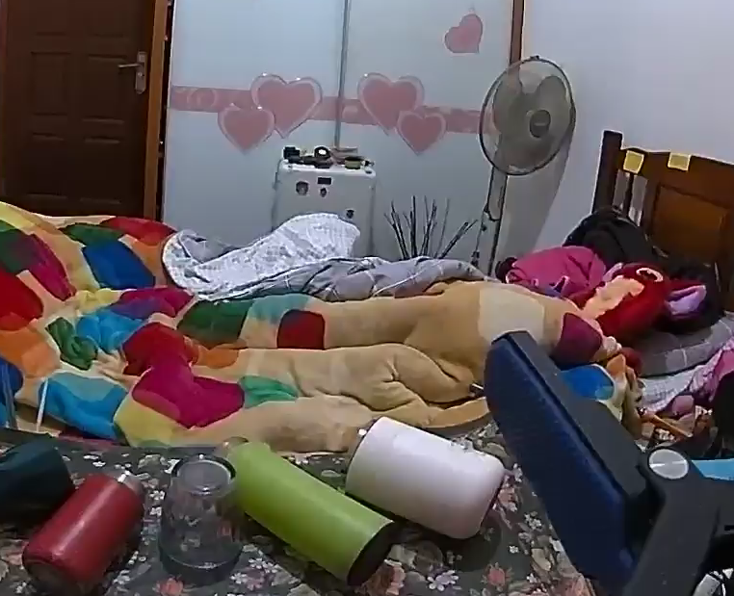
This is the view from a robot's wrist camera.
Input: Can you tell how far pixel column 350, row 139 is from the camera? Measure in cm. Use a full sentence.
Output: The distance between the lens and pixel column 350, row 139 is 241.6 centimeters.
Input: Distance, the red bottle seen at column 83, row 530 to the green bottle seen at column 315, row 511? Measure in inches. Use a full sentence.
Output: A string stretched from the red bottle seen at column 83, row 530 to the green bottle seen at column 315, row 511 would measure 7.4 inches.
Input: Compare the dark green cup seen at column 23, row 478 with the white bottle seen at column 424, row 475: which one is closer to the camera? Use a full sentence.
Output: Between the dark green cup seen at column 23, row 478 and the white bottle seen at column 424, row 475, the one that comes first in depth is the dark green cup.
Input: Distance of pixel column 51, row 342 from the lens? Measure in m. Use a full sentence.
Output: The z-distance from the camera to pixel column 51, row 342 is 0.859 meters.
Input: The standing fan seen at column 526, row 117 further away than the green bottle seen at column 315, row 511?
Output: Yes.
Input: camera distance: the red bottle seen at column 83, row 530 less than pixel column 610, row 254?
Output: Yes.
